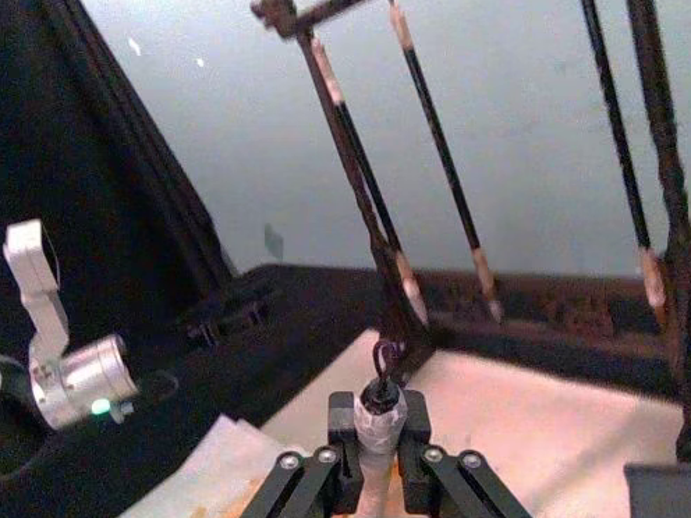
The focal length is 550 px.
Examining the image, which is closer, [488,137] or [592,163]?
[592,163]

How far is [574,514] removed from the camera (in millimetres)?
342

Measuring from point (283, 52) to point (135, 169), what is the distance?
49.1 cm

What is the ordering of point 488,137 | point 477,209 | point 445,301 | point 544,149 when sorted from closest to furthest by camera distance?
point 445,301 < point 544,149 < point 488,137 < point 477,209

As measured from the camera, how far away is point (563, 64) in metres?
0.468

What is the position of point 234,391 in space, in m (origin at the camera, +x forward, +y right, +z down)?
(0.653, -0.130, 0.156)

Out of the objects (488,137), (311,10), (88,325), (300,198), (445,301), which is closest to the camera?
(311,10)

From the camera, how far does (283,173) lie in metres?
0.858

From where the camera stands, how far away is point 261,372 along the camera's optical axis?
0.670m

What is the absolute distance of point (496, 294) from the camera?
42.5 cm

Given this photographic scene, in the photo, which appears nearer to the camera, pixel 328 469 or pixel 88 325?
pixel 328 469

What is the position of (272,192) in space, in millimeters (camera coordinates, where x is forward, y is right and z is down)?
(912, -121, -111)

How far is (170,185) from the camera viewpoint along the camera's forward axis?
3.567 ft

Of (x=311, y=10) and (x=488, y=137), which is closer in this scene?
(x=311, y=10)

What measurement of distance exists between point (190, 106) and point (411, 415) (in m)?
0.897

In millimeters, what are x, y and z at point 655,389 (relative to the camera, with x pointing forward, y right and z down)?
(401, 227, 95)

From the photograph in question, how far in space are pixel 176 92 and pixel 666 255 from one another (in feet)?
2.779

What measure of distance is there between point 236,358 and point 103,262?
0.448 metres

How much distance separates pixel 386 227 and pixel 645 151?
9.13 inches

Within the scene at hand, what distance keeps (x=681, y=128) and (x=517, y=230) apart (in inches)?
7.91

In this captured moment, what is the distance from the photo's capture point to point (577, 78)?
1.527ft

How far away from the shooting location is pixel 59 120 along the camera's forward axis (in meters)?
0.982

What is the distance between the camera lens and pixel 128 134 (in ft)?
3.430
